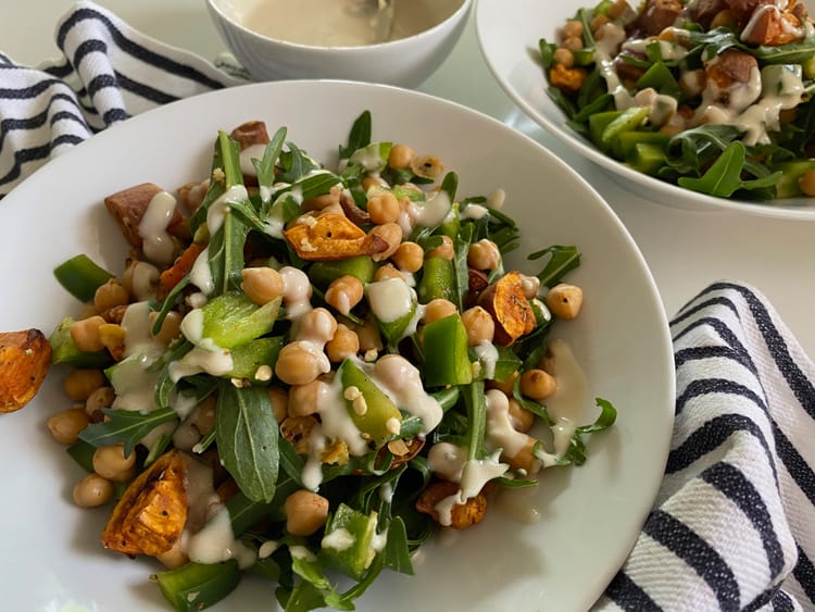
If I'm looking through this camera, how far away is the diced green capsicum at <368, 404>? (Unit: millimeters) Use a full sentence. The diced green capsicum at <368, 404> has a depth from the camera of 364 mm.
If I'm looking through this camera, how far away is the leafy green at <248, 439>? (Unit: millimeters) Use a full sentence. The leafy green at <248, 439> has a depth from the camera of 363 mm.
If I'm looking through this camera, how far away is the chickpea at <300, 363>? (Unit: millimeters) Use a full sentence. The chickpea at <300, 363> has a depth from the camera of 365 mm.
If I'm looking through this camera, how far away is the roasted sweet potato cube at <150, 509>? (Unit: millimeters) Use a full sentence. The roasted sweet potato cube at <150, 509> has a depth from the camera of 356 mm.
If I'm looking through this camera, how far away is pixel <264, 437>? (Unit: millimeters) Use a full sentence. Pixel <264, 437> has a depth from the camera of 364 mm.
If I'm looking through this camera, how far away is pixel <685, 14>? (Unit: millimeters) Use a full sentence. Pixel <685, 14> has a depth from the camera of 541 mm.
